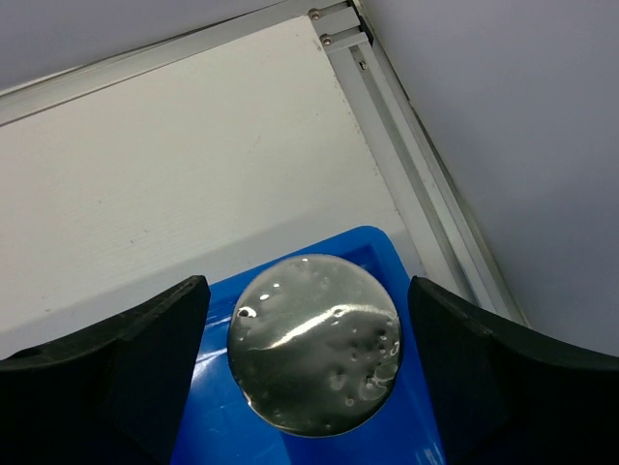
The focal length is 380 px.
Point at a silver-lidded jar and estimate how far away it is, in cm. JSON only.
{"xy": [314, 344], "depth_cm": 11.9}
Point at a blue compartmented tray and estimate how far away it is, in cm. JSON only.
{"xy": [208, 426], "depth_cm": 25.5}
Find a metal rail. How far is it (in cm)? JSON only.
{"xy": [417, 165], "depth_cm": 31.3}
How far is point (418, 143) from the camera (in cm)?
31.9
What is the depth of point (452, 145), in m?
0.308
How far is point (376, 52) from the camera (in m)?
0.341
